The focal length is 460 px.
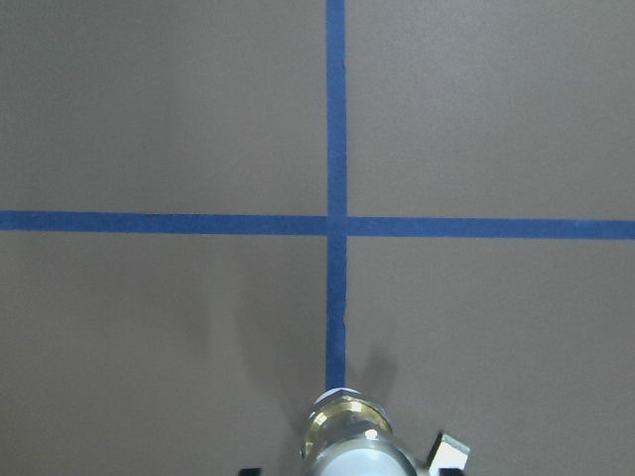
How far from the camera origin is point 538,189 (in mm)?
235

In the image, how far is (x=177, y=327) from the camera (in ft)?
0.753

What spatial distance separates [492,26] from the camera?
23.7cm

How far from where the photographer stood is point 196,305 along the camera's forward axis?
0.230 m

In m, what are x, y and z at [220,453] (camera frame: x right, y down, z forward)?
(-0.048, 0.106, 0.228)

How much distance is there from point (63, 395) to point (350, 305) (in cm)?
14.9

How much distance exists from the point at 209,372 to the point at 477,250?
14.8 centimetres

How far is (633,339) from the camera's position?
0.233m

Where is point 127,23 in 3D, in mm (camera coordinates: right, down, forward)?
(-97, -111, 234)

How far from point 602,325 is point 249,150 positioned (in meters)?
0.200

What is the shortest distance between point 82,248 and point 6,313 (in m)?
0.050

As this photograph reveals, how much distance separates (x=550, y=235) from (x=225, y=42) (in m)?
0.192

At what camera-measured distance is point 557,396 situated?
0.232 metres

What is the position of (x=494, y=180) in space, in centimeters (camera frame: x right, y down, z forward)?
(9.0, -3.0, 23.5)

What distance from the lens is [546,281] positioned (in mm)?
234

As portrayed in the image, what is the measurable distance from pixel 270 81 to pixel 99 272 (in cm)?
12.9

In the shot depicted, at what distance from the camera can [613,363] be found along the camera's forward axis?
23.3 centimetres

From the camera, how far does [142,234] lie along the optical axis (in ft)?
0.758
